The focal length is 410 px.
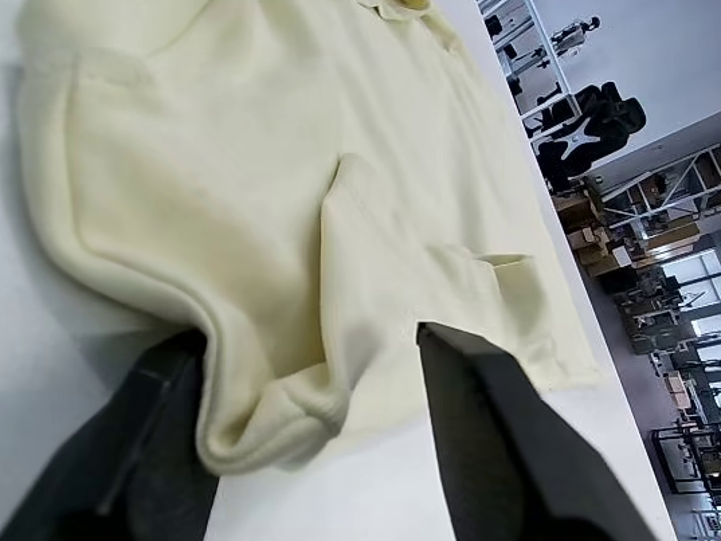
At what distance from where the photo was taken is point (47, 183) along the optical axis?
0.227 feet

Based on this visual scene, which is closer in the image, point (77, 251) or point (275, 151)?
point (77, 251)

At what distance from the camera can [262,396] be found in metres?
0.076

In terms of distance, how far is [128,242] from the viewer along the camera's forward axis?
74mm

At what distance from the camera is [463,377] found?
7.2 centimetres

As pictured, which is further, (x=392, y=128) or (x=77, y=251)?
(x=392, y=128)

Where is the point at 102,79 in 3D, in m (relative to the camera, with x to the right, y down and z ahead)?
(-0.050, -0.036, 0.079)

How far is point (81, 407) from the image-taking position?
0.067 m

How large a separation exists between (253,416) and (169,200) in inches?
1.78

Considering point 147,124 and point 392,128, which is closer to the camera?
point 147,124

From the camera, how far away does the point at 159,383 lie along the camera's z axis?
60mm

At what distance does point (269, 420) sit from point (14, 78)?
3.18 inches

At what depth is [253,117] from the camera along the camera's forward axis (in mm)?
119

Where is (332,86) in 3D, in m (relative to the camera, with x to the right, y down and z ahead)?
(-0.011, -0.071, 0.165)

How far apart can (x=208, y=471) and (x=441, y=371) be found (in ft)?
0.154

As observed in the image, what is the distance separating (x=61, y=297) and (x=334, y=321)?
60 mm

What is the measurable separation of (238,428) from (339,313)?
0.045m

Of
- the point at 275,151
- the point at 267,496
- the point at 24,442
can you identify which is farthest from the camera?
the point at 275,151

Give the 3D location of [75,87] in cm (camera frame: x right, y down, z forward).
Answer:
(-5.2, -3.3, 7.5)

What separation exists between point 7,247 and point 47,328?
1.6 cm

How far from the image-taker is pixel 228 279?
0.280 ft

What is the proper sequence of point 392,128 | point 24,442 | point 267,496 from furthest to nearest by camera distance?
point 392,128, point 267,496, point 24,442

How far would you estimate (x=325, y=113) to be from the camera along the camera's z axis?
155mm
